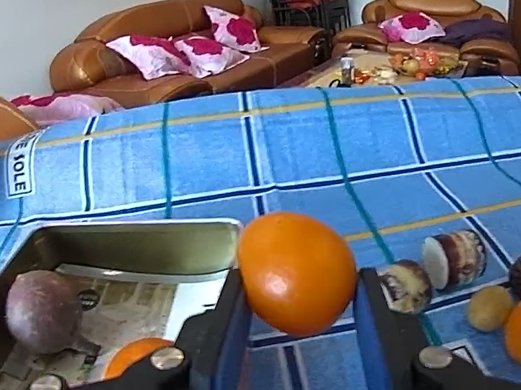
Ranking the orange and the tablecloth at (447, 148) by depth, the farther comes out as the tablecloth.
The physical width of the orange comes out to 32 mm.
